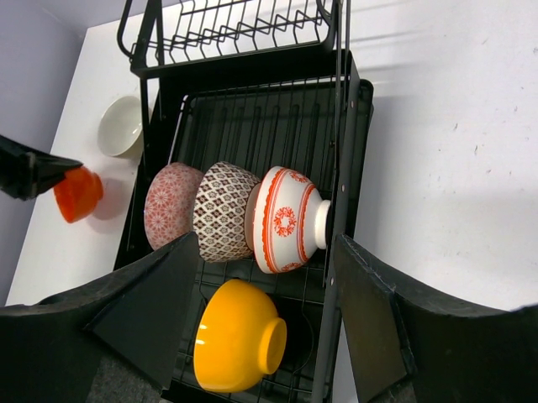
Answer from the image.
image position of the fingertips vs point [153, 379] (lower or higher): higher
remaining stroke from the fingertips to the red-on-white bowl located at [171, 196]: 0.150 m
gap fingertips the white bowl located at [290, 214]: 0.155 m
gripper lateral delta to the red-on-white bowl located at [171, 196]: 0.110 m left
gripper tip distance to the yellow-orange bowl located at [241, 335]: 0.186 m
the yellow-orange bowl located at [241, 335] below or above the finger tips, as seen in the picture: below
